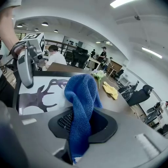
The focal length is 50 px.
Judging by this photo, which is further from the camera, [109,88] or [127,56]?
[127,56]

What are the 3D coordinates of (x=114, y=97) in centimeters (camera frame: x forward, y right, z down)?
(40.6, 28.0, 12.4)

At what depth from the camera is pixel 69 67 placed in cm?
54.2

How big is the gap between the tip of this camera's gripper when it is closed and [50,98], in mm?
176

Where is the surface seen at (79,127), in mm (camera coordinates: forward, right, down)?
(67, -7, 73)

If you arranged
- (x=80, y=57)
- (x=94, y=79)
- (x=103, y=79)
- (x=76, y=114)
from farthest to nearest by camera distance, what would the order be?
(x=80, y=57) > (x=103, y=79) > (x=94, y=79) > (x=76, y=114)

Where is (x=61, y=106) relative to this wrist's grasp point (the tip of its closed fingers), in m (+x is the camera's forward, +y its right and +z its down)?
(0.092, -0.093, 0.052)

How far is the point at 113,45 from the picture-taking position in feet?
7.661

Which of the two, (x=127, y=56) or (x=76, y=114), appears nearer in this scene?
(x=76, y=114)

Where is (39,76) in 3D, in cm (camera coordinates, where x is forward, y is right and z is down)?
(26.4, -29.3, -4.4)

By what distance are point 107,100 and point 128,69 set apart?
181.75 inches

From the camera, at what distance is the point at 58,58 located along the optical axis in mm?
938

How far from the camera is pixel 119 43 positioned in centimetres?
211.7

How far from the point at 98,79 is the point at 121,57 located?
5009 millimetres

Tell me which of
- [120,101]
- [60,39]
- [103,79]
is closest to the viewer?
[120,101]

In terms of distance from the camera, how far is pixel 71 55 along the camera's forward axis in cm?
255.0

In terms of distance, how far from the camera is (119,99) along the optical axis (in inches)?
17.24

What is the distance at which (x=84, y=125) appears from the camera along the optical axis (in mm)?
68

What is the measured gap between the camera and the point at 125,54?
2716 mm

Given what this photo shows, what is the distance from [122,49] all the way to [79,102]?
13.965ft

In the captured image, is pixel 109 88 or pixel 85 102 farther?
pixel 109 88

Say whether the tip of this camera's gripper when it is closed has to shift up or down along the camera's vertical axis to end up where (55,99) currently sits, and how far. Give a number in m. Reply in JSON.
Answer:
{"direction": "down", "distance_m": 0.024}

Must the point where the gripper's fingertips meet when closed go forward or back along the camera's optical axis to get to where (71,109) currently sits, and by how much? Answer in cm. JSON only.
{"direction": "back", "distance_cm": 2.8}

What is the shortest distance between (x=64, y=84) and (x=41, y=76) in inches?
6.60

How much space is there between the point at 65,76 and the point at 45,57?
109.67 inches

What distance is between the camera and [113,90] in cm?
46.1

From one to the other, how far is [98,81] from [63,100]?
0.429 m
